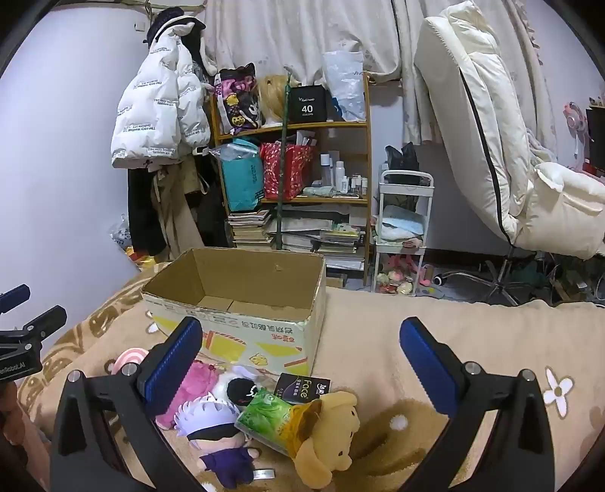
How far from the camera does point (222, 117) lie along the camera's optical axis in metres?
0.882

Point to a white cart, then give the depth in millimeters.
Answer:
(405, 227), 820 millimeters

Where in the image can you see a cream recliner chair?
(511,151)

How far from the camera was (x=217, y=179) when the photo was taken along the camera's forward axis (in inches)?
46.55

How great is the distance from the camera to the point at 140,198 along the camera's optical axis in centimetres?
89.2

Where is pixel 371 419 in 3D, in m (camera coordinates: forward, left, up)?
(0.212, -0.082, -0.197)

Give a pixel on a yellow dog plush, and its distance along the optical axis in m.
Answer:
(329,435), 0.160 m

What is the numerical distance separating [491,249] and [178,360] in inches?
60.35

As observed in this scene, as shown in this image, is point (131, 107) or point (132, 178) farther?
point (132, 178)

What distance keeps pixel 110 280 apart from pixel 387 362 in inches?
54.31

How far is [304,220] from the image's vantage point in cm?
108.8

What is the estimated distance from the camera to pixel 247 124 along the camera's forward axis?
3.021 feet

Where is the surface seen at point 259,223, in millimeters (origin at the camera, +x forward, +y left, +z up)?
(1068, 196, 128)

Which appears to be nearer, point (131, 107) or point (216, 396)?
point (216, 396)

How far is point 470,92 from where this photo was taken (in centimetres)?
36.6

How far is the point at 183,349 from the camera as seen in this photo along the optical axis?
0.079 metres

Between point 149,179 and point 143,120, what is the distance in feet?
1.094

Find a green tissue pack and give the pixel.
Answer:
(269, 416)

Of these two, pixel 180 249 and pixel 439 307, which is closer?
pixel 439 307

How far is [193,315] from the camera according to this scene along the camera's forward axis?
0.837ft

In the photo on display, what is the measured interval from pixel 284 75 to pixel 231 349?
1.071 meters
